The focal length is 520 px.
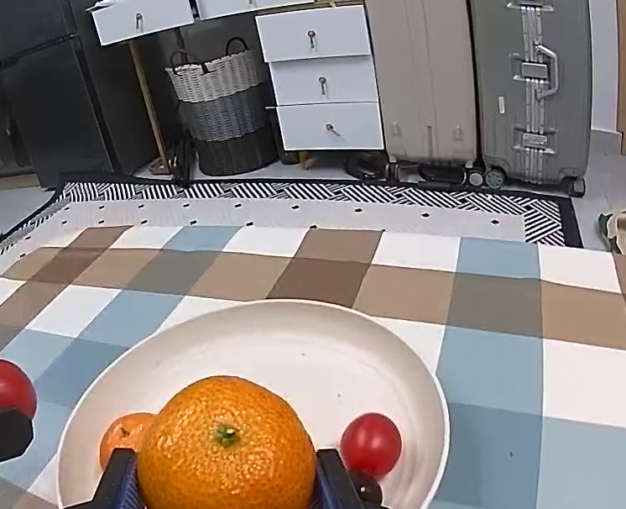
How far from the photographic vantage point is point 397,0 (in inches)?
59.79

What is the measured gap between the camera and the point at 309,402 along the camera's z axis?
1.039 ft

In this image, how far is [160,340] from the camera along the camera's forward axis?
343mm

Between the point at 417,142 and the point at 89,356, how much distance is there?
5.181 ft

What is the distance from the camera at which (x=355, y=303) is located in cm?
40.4

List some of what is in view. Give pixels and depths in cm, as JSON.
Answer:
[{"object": "orange", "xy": [227, 474], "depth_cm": 9.6}]

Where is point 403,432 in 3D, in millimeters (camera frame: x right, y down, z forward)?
(54, 98, 278)

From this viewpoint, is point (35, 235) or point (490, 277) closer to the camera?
point (490, 277)

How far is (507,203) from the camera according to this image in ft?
5.291

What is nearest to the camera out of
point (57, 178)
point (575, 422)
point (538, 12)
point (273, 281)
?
point (575, 422)

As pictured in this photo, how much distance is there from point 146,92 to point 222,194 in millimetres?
726

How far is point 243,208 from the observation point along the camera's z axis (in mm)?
1812

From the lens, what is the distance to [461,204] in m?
1.617

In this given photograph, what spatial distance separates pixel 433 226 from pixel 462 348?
3.973ft

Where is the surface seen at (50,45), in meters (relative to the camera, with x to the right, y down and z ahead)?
(-1.195, -1.062, 2.112)

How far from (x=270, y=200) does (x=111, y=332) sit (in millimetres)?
1445

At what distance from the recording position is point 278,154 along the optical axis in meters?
2.198

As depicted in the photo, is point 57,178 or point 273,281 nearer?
point 273,281
